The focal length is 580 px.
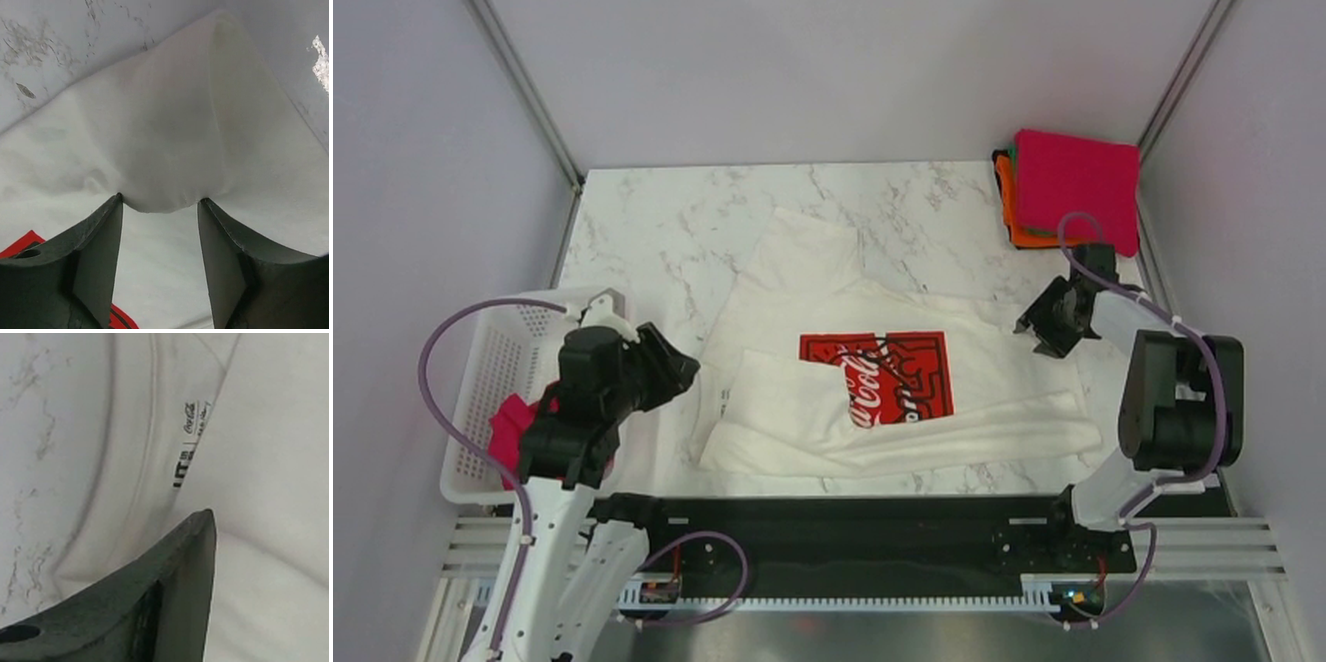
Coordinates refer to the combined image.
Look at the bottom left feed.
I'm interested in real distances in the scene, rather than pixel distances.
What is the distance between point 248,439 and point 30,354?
0.12 m

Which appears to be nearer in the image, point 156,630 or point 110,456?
point 156,630

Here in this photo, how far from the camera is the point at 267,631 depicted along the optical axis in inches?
13.50

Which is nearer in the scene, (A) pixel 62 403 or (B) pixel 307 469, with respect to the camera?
(A) pixel 62 403

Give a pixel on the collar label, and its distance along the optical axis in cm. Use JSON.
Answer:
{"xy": [193, 420], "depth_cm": 31.6}

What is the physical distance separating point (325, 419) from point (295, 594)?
0.350ft

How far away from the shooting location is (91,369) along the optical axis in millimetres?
301

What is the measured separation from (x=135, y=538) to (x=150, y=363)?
9.2cm

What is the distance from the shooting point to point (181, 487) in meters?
0.32

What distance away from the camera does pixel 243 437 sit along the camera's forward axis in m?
0.33

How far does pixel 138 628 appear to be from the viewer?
0.08 meters

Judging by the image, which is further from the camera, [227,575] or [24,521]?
[227,575]

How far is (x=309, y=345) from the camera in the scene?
33.0 centimetres

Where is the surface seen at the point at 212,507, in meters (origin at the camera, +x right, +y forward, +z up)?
(0.027, 0.326, -0.005)

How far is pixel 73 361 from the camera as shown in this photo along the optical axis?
298 millimetres

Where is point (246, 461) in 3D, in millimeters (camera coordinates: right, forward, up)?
(46, 328, 21)

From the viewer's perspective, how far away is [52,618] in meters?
0.09

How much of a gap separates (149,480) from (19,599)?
0.274 feet
